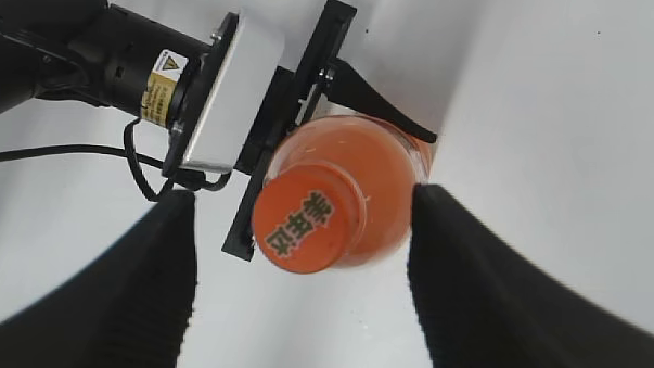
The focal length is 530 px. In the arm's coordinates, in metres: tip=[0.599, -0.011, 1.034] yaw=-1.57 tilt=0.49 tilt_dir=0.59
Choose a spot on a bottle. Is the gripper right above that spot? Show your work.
Bottle: at (332, 206)
Where the gripper would land: (356, 184)
Error right in the picture: about -0.005 m
Error up in the picture: about -0.005 m
Picture right, in the arm's axes = (cos(yaw), sin(yaw)) = (cos(-1.57), sin(-1.57)) = (0.001, -1.000)
Picture up, in the arm's axes = (-sin(yaw), cos(yaw)) = (1.000, 0.001)
Move = error right * picture right + error up * picture up = -0.005 * (0.001, -1.000) + (-0.005) * (1.000, 0.001) = (-0.005, 0.005) m
New position = tip + move = (0.599, -0.011) + (-0.005, 0.005) = (0.594, -0.006) m
Length of the move = sqrt((-0.005)^2 + 0.005^2) = 0.007 m
Lined up (within 0.02 m)? 0.007 < 0.02, so yes
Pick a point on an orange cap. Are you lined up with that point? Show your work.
Orange cap: at (305, 221)
Where the gripper would land: (356, 184)
Error right in the picture: about -0.014 m
Error up in the picture: about -0.011 m
Picture right, in the arm's axes = (cos(yaw), sin(yaw)) = (cos(-1.57), sin(-1.57)) = (0.001, -1.000)
Picture up, in the arm's axes = (-sin(yaw), cos(yaw)) = (1.000, 0.001)
Move = error right * picture right + error up * picture up = -0.014 * (0.001, -1.000) + (-0.011) * (1.000, 0.001) = (-0.011, 0.014) m
New position = tip + move = (0.599, -0.011) + (-0.011, 0.014) = (0.588, 0.003) m
Length of the move = sqrt((-0.011)^2 + 0.014^2) = 0.018 m
Lined up (within 0.02 m)? 0.018 < 0.02, so yes
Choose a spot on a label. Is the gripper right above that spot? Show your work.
Label: at (170, 64)
Where the gripper would land: (356, 184)
Error right in the picture: about -0.144 m
Error up in the picture: about 0.055 m
Picture right, in the arm's axes = (cos(yaw), sin(yaw)) = (cos(-1.57), sin(-1.57)) = (0.001, -1.000)
Picture up, in the arm's axes = (-sin(yaw), cos(yaw)) = (1.000, 0.001)
Move = error right * picture right + error up * picture up = -0.144 * (0.001, -1.000) + 0.055 * (1.000, 0.001) = (0.055, 0.144) m
New position = tip + move = (0.599, -0.011) + (0.055, 0.144) = (0.654, 0.133) m
Length of the move = sqrt(0.055^2 + 0.144^2) = 0.154 m
Lined up (within 0.02 m)? 0.154 >= 0.02, so no
